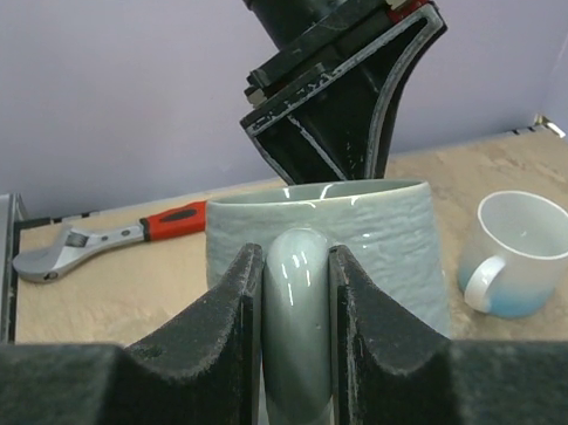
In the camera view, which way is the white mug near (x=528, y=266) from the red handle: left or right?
right
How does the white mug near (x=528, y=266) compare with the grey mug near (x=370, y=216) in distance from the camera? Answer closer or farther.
farther
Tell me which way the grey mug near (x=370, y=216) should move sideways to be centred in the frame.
left
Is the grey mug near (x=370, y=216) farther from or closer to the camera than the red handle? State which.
closer
